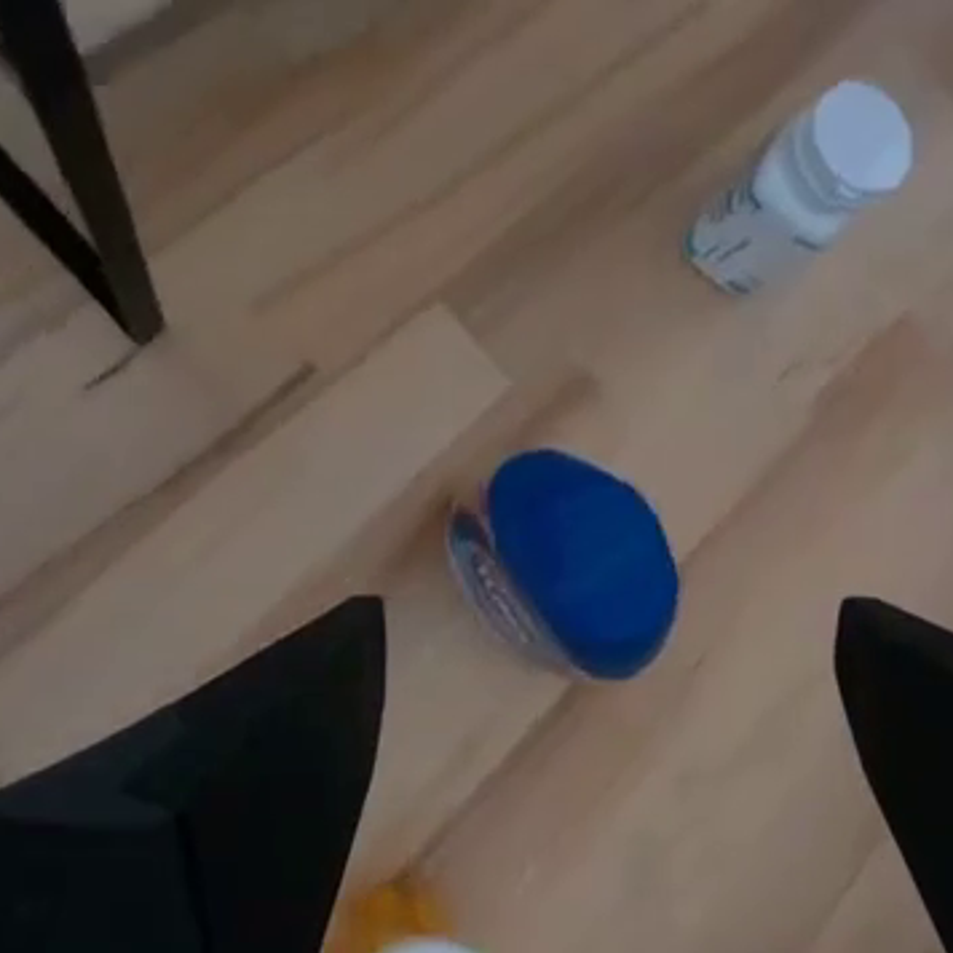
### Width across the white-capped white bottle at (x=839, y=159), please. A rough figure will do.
4 cm.

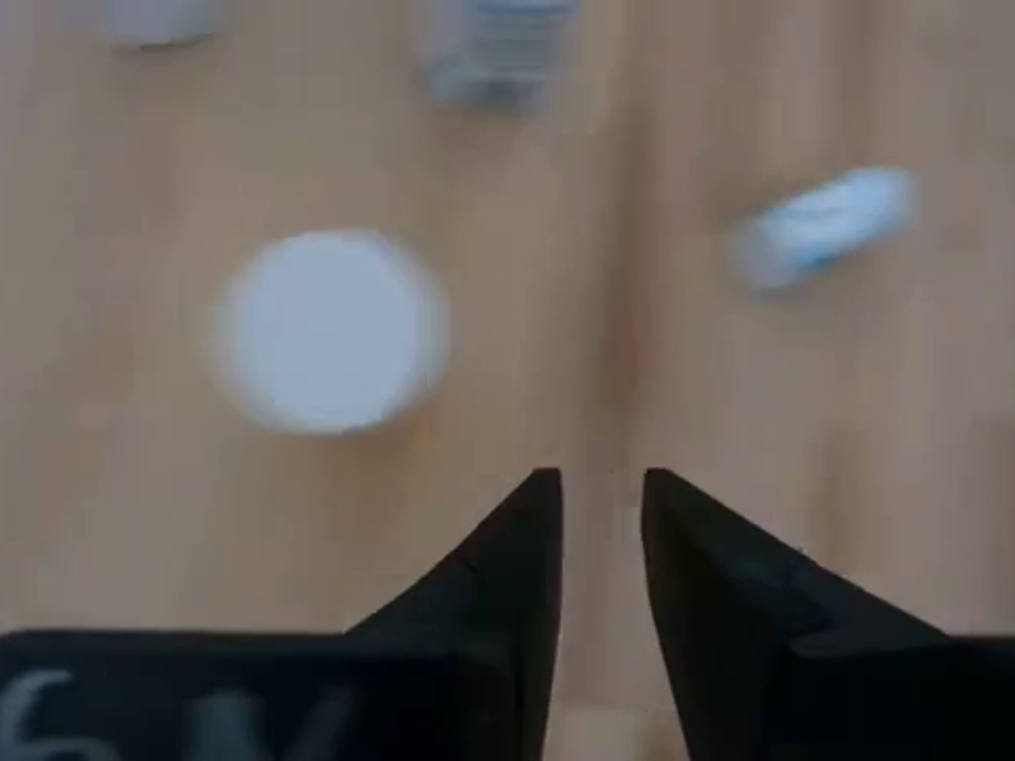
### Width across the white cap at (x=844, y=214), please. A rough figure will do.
4 cm.

